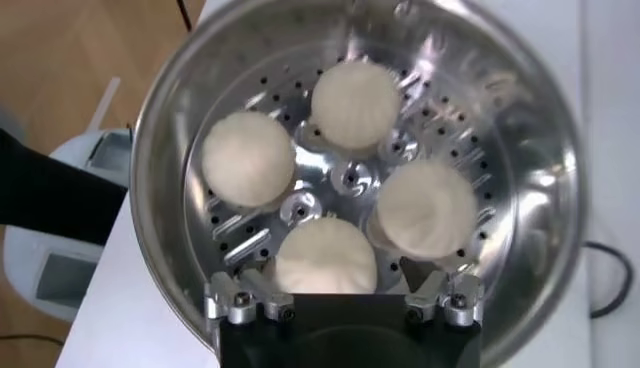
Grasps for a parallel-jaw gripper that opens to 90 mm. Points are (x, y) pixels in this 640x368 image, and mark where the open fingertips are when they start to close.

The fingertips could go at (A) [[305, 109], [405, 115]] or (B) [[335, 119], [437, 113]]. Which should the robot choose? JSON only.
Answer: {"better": "A", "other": "finger_hits_object"}

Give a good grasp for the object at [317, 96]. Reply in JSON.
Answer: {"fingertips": [[303, 104], [407, 115]]}

